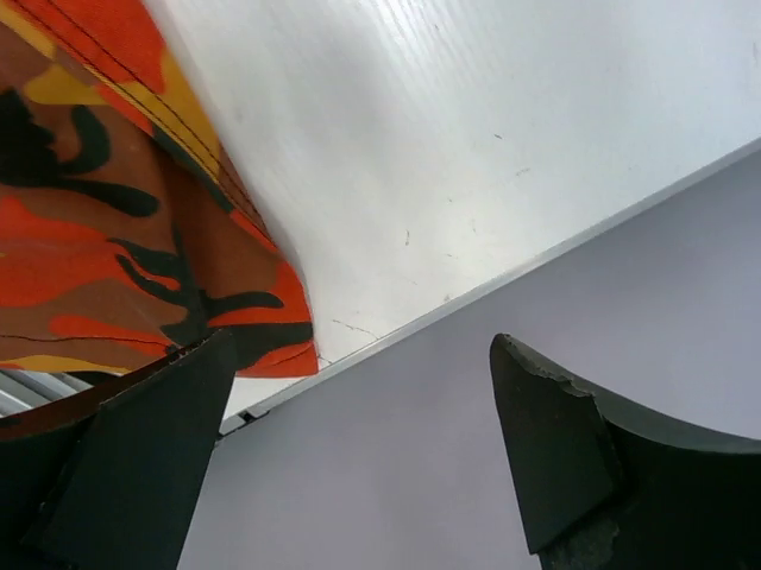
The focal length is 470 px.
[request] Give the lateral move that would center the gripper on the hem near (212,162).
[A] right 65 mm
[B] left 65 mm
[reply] B
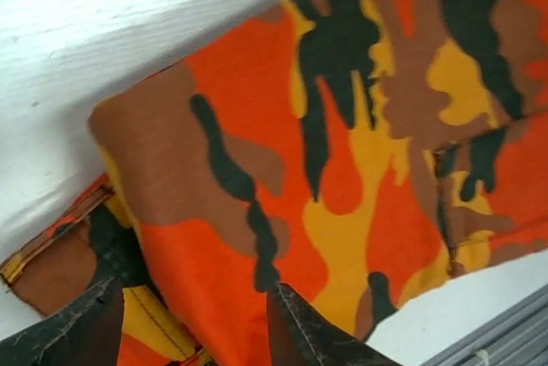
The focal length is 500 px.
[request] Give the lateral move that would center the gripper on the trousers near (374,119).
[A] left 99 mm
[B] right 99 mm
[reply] B
